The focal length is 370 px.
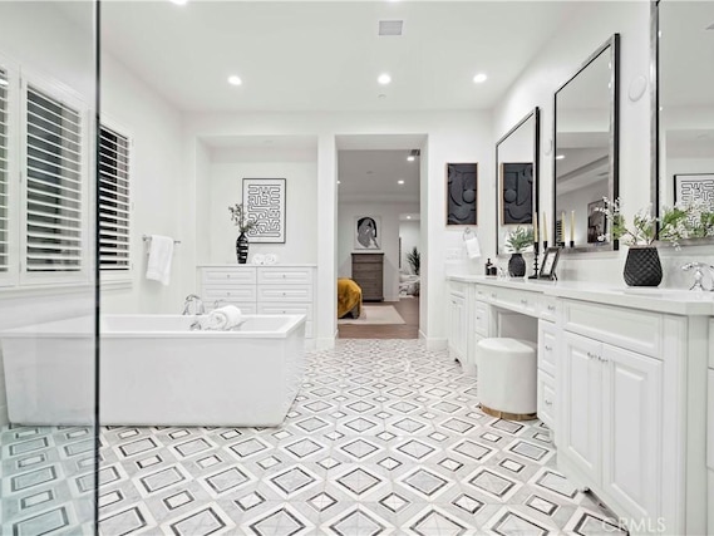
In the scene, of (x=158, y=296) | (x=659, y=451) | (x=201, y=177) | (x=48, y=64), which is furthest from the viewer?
(x=201, y=177)

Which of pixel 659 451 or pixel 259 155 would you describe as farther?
pixel 259 155

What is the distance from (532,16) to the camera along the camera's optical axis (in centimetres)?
267

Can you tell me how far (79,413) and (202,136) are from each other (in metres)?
3.84

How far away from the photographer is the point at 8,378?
4.88ft

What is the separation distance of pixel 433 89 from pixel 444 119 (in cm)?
59

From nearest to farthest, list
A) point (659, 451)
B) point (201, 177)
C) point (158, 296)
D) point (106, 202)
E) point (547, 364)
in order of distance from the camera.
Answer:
1. point (659, 451)
2. point (547, 364)
3. point (106, 202)
4. point (158, 296)
5. point (201, 177)

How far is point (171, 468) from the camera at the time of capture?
174cm

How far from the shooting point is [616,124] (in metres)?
2.18

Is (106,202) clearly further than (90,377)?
Yes

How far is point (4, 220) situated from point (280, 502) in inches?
63.8

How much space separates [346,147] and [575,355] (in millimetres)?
4027

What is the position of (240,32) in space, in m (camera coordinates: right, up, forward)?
(-0.91, 1.84, 2.88)

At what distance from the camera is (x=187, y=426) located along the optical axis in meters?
2.20

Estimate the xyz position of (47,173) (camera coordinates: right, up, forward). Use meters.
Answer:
(-1.25, 0.38, 1.48)

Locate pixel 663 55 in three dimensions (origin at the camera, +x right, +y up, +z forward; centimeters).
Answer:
(151, 104, 181)

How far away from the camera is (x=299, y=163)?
496 centimetres

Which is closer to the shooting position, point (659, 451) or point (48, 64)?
point (659, 451)

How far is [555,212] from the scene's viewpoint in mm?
2842

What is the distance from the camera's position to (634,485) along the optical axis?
119 centimetres

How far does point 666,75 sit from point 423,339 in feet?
11.2

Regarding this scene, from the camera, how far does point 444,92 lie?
3.84 metres

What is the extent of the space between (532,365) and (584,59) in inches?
82.2
